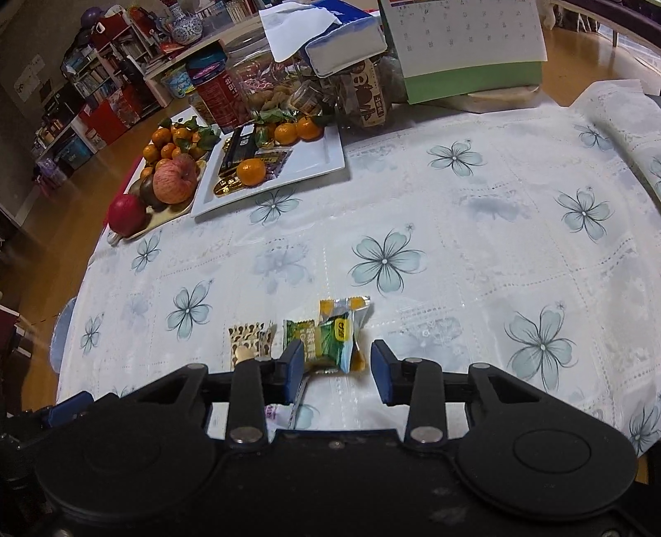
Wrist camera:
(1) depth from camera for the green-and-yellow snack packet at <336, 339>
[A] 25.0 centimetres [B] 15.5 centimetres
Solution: A
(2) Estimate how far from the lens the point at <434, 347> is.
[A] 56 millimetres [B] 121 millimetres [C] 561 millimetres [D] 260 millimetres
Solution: D
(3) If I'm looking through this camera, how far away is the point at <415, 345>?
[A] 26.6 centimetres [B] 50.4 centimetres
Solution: A
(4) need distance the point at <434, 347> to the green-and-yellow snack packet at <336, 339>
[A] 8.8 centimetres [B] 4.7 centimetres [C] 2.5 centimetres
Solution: A
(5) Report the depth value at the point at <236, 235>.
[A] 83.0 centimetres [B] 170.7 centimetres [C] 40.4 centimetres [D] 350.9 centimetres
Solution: C
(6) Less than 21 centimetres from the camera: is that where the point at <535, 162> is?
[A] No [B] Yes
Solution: A
